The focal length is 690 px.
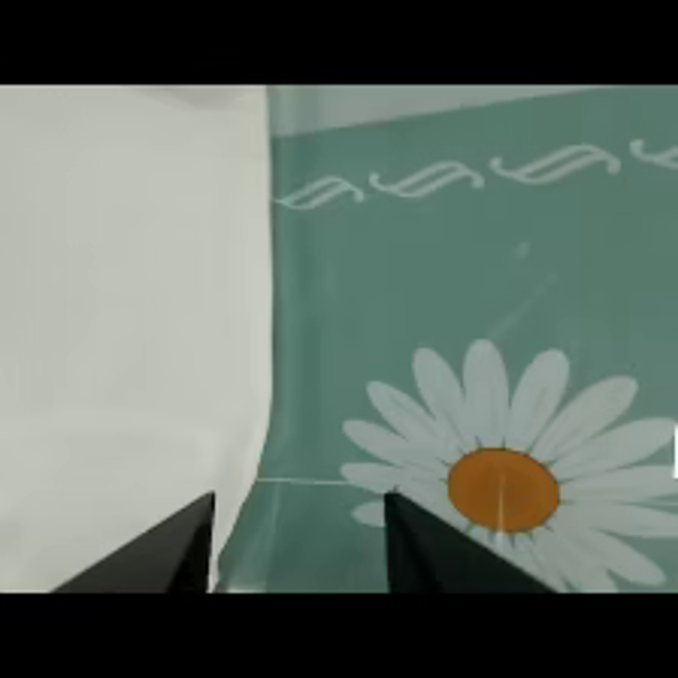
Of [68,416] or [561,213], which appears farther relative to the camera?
[68,416]

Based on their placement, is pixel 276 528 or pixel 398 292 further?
pixel 276 528

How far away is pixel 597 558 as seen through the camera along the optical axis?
242 millimetres

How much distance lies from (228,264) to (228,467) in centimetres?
9.0

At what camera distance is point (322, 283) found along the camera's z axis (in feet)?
0.78

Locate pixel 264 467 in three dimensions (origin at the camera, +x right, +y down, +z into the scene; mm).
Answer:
(-12, 37, 285)

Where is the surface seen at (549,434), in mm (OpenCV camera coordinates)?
(85, 19, 231)

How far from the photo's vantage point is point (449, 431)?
24.4 centimetres

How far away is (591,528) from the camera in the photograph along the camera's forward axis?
0.785 feet

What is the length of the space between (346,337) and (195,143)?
0.08 meters

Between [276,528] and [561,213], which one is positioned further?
[276,528]

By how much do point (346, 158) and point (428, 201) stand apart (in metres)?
0.03

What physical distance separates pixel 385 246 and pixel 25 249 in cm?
14.7

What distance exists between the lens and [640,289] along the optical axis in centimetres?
20.2

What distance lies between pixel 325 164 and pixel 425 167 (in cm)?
3.2

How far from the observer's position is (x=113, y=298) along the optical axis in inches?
10.74

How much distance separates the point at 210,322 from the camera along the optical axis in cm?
26.1

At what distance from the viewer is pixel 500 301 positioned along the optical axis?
8.56 inches

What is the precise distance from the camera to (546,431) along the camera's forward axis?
0.23 m

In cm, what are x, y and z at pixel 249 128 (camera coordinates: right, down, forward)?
(-1.4, -8.0, 22.2)

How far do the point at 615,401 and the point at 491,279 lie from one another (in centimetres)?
5.5
